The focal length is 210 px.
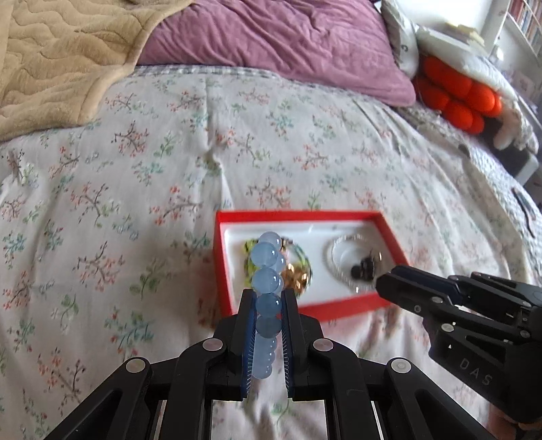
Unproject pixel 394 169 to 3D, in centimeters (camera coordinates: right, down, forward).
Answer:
(22.4, -10.5, 40.3)

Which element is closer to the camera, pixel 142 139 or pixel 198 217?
pixel 198 217

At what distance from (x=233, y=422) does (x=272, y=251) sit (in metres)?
0.14

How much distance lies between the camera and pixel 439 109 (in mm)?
657

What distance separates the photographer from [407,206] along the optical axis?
0.35 meters

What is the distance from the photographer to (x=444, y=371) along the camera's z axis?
19.9 centimetres

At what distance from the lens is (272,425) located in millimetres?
152

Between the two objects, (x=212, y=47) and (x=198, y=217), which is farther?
(x=212, y=47)

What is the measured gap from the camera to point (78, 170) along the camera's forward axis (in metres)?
0.26

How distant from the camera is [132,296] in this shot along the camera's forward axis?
18.6 centimetres

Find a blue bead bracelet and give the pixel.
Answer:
(268, 281)

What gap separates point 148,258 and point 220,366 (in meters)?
0.18

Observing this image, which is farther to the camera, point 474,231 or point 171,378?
point 474,231

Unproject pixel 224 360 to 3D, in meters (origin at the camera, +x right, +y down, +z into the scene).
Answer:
(-0.015, 0.043, 0.071)

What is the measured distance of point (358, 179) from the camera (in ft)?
1.18

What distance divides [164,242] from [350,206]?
236 millimetres

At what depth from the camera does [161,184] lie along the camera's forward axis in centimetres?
26.5

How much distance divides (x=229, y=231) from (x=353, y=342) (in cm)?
15.8
